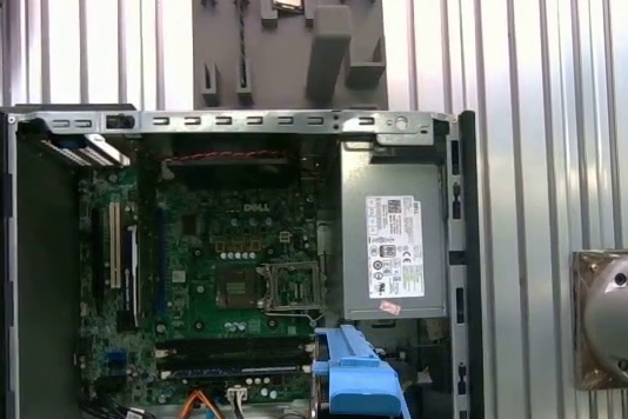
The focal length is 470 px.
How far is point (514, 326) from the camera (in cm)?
53.0
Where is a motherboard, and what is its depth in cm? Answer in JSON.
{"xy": [202, 286], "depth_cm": 48.2}
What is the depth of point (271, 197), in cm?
49.1
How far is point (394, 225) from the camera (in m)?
0.357
